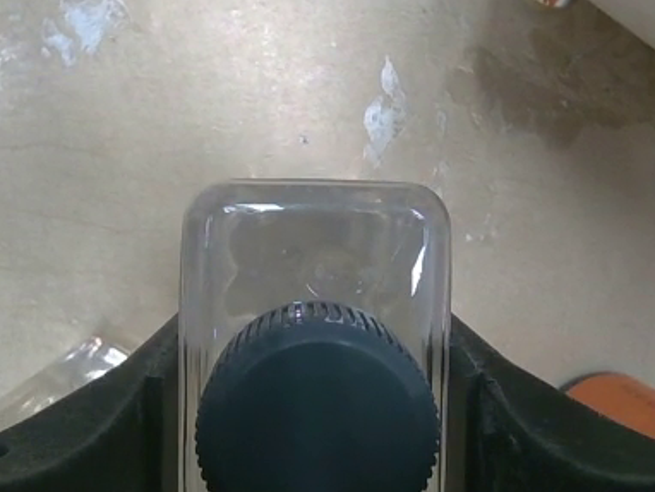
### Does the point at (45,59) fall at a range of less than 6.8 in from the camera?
No

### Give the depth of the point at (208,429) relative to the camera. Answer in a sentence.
Its depth is about 3.7 in.

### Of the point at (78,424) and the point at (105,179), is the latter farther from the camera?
Yes

